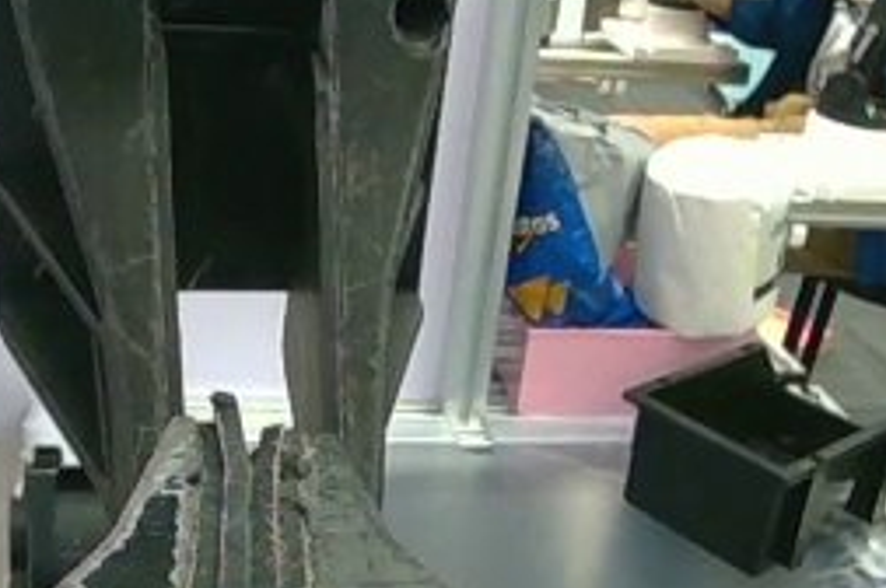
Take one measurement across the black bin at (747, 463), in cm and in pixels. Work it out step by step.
Actual span: about 16.0 cm
Edge pixels: (628, 401), (873, 515)
Span in pixels = sqrt((873 - 628)^2 + (515 - 401)^2) = 270 px
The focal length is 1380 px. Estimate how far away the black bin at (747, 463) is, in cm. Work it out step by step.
Distance from the camera = focal length * actual span / span in pixels = 1380 * 16.0 / 270 = 81.8 cm
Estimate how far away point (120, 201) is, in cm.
17.9
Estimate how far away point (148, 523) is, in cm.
11.1
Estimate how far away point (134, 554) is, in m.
0.104
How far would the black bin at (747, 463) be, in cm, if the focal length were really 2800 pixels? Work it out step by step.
Distance from the camera = focal length * actual span / span in pixels = 2800 * 16.0 / 270 = 165.9 cm
